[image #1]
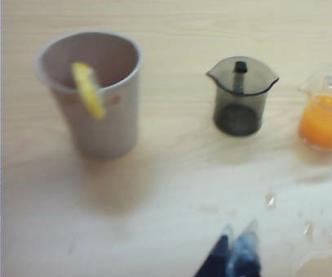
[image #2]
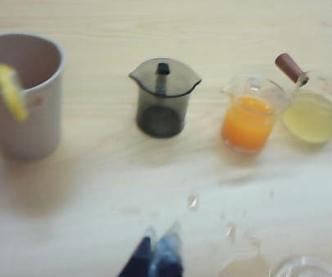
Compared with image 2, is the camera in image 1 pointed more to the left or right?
Left
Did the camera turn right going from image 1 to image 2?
Yes
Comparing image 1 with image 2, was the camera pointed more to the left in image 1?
Yes
